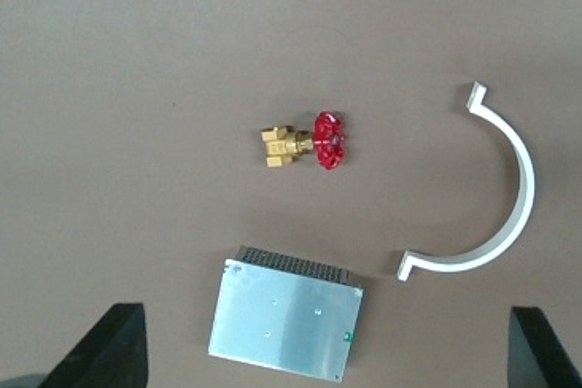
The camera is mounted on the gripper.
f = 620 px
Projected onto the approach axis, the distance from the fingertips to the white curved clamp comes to sixteen inches.
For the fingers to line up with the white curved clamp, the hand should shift five inches right.
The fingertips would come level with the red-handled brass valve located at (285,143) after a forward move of sixteen inches.
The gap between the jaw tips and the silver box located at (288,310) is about seventeen inches.
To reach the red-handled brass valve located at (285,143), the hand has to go left.
